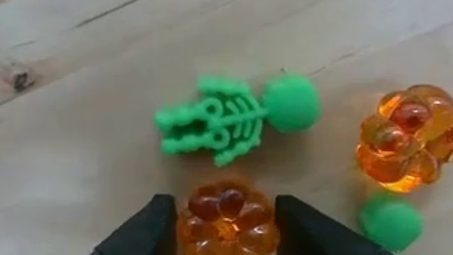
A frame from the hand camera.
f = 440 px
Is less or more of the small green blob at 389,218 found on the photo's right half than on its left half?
More.
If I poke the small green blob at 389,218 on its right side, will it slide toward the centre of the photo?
Yes.
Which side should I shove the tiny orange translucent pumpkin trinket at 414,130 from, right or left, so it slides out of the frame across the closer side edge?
Left.
